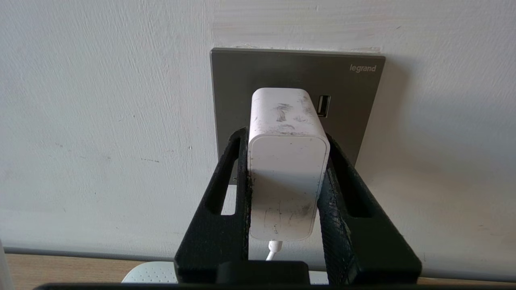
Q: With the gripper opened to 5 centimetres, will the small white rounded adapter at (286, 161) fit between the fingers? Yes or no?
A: yes
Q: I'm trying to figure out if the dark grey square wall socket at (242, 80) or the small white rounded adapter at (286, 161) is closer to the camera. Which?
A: Depth-wise, of the dark grey square wall socket at (242, 80) and the small white rounded adapter at (286, 161), the nearer is the small white rounded adapter.
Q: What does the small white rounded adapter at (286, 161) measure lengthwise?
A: The true length of the small white rounded adapter at (286, 161), not its pixel size, is 7.1 centimetres.
